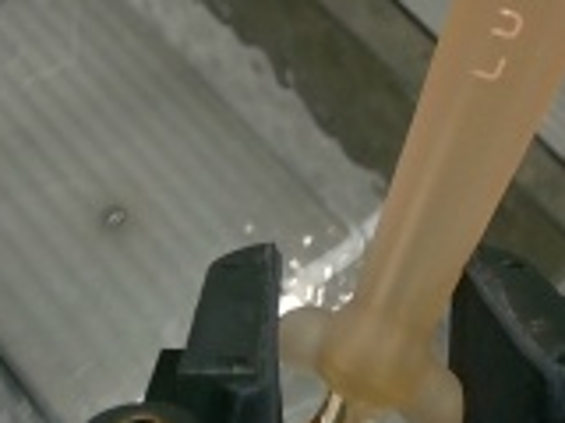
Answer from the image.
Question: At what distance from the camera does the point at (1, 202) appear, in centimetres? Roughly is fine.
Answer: Approximately 28cm

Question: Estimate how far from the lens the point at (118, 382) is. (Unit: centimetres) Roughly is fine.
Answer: Approximately 25cm

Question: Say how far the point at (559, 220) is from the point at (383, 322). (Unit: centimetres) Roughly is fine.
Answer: Approximately 17cm

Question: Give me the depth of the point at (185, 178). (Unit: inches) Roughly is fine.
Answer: Approximately 12in

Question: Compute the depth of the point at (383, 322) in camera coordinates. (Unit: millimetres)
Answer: Approximately 83mm

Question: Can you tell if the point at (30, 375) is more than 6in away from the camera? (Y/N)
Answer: Y

